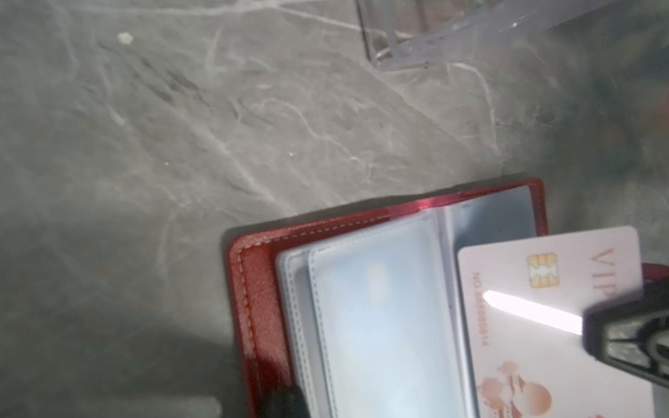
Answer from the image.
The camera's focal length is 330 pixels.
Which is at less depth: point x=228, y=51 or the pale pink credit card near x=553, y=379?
point x=228, y=51
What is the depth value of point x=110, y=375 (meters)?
about 0.074 meters
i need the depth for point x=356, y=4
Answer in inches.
about 4.9 inches
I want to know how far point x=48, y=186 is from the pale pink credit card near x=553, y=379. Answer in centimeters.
about 16.7 centimeters
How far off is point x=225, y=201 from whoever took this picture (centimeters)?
about 9.3 centimeters
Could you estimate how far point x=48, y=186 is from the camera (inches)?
about 2.7 inches
